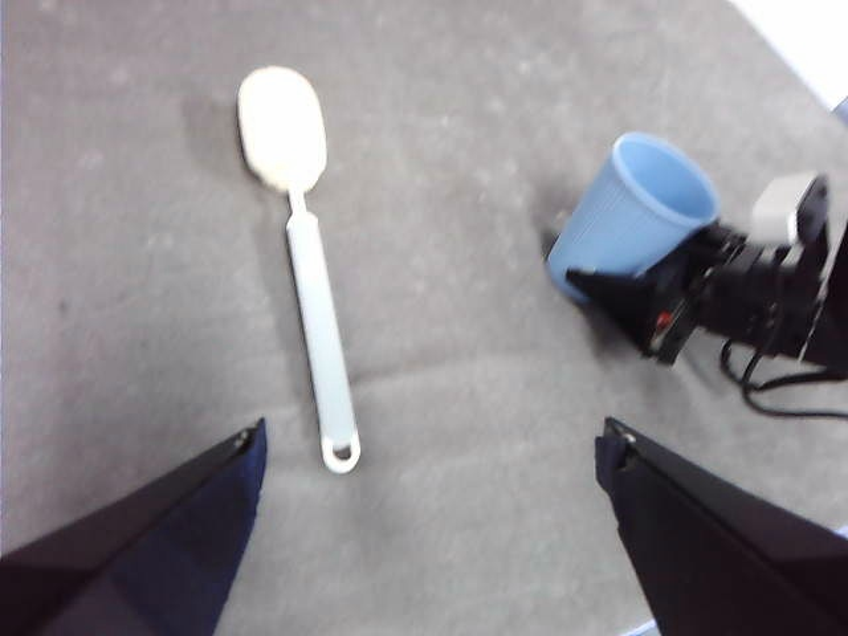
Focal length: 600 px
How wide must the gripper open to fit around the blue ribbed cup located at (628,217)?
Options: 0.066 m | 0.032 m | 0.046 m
0.066 m
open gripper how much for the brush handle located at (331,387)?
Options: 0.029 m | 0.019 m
0.019 m
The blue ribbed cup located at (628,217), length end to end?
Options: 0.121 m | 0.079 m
0.121 m
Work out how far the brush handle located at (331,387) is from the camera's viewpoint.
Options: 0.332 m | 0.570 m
0.332 m
